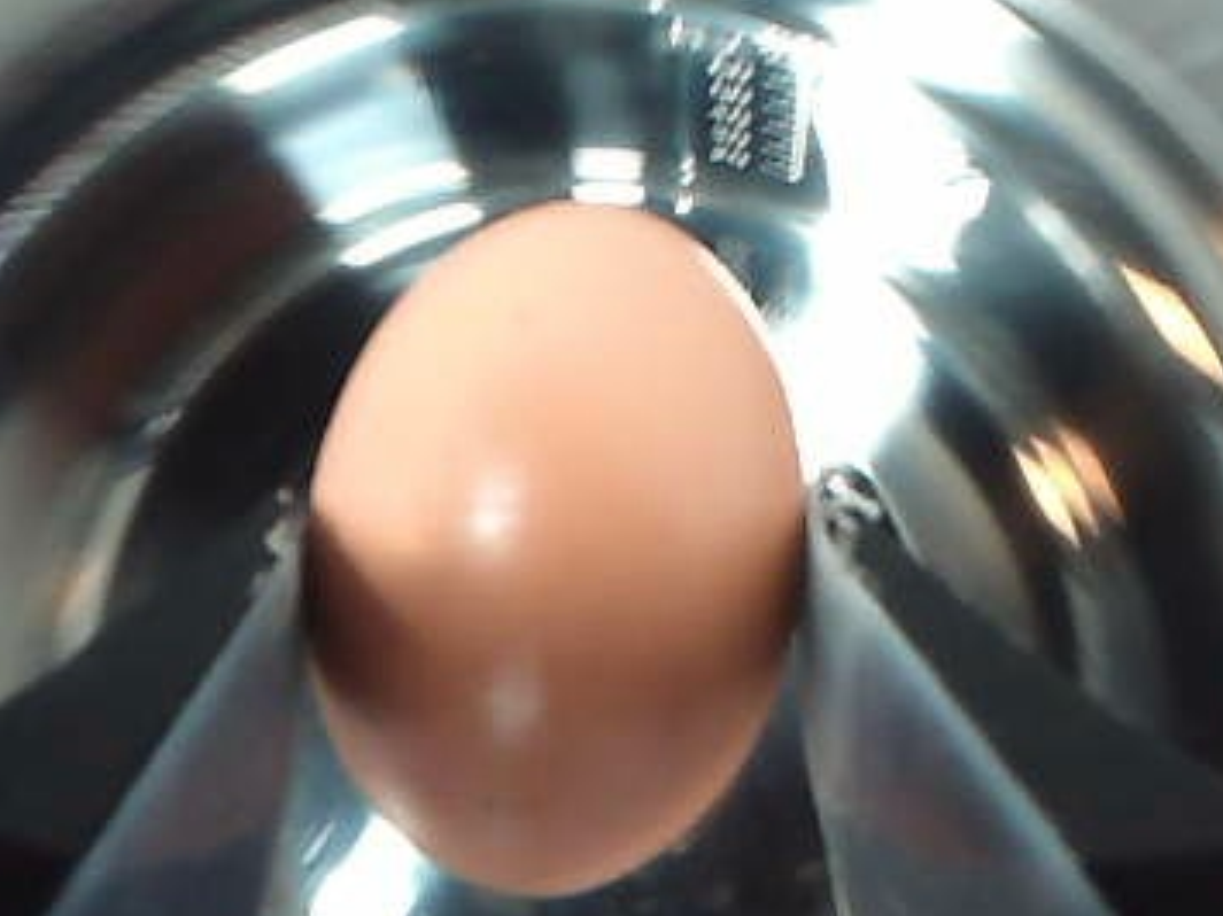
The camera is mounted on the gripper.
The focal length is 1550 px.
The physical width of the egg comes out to 3.9 centimetres.
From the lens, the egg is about 11.0 centimetres away.
